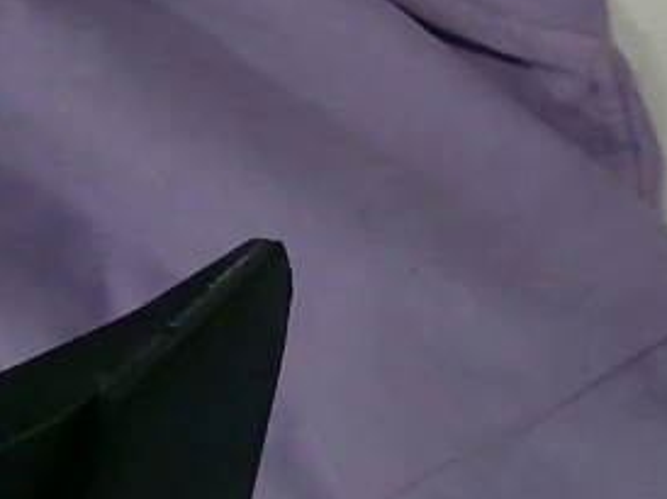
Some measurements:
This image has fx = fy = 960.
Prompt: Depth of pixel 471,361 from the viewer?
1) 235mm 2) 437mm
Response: 1

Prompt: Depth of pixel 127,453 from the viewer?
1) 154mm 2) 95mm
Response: 2

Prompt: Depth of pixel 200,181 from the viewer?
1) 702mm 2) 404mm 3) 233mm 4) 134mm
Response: 3

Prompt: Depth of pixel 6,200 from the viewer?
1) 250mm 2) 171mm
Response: 1

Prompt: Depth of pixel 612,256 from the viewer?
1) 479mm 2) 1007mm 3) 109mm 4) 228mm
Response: 4

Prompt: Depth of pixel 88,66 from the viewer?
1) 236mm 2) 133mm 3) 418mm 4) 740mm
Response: 1

